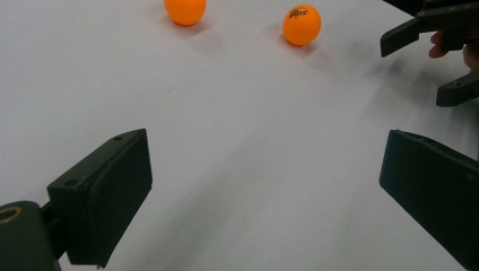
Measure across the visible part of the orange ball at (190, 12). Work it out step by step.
Real size ≈ 3.4 cm
Opposite edges: (167, 12), (203, 12)
Apparent size = 203 - 167 = 36 px
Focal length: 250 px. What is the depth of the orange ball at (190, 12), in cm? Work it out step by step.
Distance from the camera = focal length · real size / apparent size = 250 · 3.4 / 36 = 23.6 cm
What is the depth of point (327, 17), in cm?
32.8
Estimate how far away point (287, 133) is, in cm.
20.0
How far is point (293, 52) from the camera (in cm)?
26.6
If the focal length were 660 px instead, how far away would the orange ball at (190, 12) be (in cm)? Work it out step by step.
Distance from the camera = focal length · real size / apparent size = 660 · 3.4 / 36 = 62.3 cm
